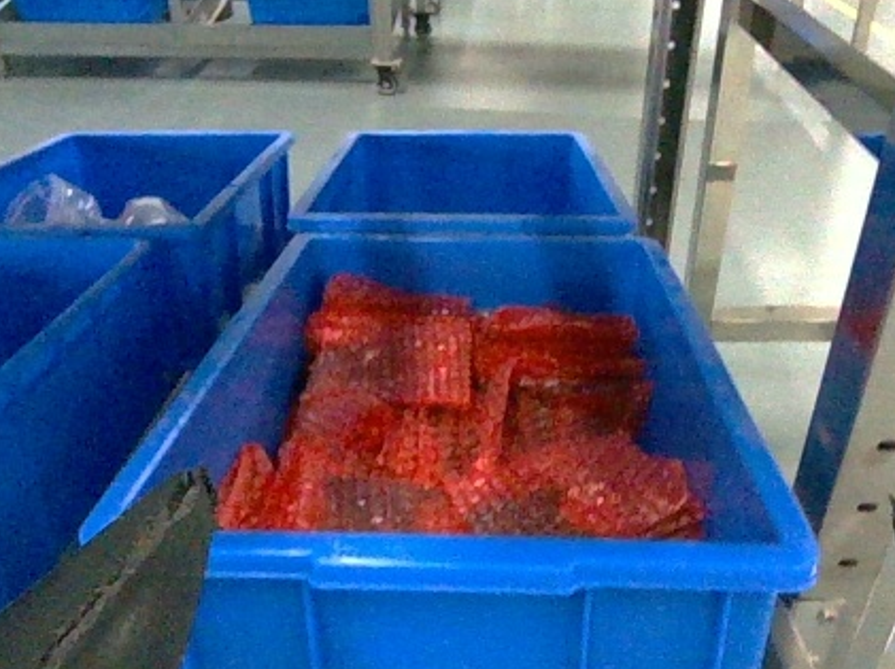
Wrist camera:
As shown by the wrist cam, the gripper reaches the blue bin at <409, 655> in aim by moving down.
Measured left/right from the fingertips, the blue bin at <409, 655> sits 4.4 centimetres left.
